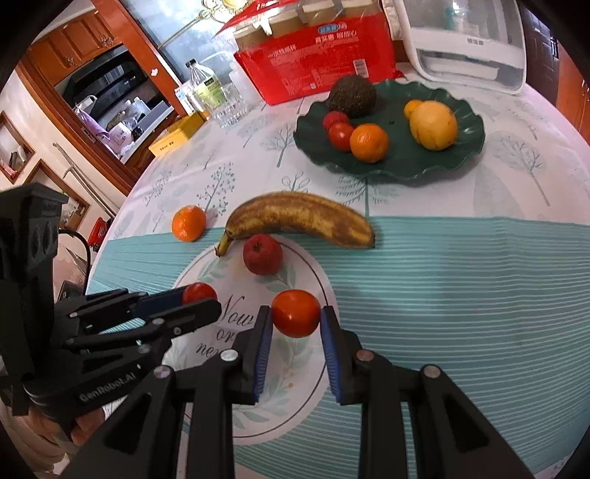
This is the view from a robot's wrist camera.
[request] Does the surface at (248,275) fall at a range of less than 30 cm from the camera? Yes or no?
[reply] Yes.
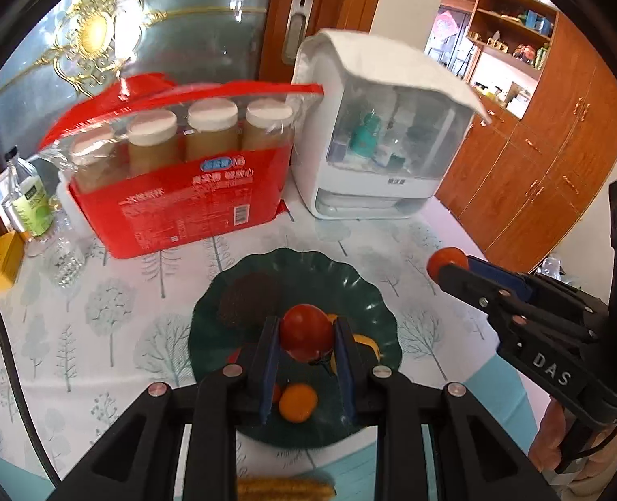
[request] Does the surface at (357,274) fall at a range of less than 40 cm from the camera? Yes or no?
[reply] Yes.
